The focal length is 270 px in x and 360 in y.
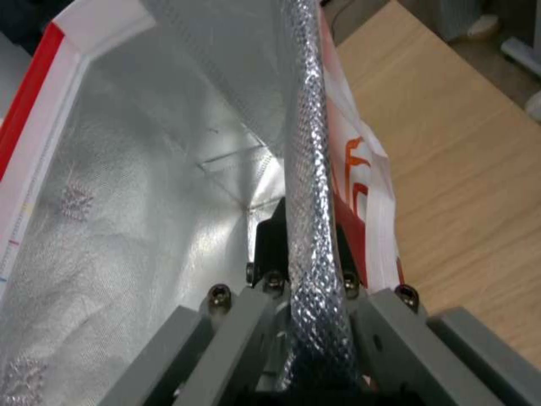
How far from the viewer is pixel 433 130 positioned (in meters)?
0.377

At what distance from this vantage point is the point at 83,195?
211mm

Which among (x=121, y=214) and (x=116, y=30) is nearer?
(x=116, y=30)

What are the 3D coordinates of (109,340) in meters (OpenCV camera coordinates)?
(-0.127, 0.080, 0.212)

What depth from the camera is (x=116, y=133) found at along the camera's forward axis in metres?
0.224

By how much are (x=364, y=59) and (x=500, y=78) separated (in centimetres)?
103.8

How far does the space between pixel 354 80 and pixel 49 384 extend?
21.40 inches

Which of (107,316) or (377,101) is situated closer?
(107,316)

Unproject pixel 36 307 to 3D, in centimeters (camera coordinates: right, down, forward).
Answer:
(-15.5, 5.1, 17.9)

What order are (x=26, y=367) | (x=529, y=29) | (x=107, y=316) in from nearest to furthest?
(x=26, y=367)
(x=107, y=316)
(x=529, y=29)

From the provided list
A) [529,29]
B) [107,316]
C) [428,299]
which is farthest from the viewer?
[529,29]

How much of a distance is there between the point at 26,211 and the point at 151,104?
10.6 centimetres

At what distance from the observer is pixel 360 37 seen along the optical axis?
1.930 ft

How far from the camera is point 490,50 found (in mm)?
1272

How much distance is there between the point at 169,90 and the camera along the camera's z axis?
0.231 metres

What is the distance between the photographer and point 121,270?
23.2 cm

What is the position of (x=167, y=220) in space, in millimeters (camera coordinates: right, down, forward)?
(-103, 11, 270)

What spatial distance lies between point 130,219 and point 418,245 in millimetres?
310

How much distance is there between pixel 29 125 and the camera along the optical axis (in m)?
0.181

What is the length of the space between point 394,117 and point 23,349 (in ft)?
1.540

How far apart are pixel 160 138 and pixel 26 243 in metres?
0.116

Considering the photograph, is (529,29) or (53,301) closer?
(53,301)

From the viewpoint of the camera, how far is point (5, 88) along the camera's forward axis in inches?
25.64
